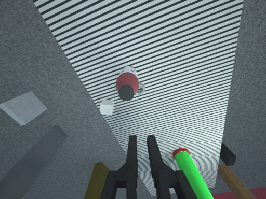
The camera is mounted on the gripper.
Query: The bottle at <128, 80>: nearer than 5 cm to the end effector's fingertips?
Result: Nope
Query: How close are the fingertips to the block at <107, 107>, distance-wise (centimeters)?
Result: 24.6 cm
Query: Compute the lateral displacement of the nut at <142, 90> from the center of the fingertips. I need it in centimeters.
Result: Right 2.1 cm
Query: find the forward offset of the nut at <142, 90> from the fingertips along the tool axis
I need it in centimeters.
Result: 23.9 cm
